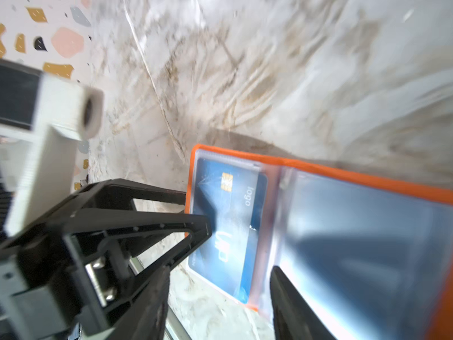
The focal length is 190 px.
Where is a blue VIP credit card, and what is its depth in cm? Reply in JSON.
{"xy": [230, 188], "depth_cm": 12.8}
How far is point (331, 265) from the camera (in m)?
0.095
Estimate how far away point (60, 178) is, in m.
0.127
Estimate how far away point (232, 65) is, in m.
0.146
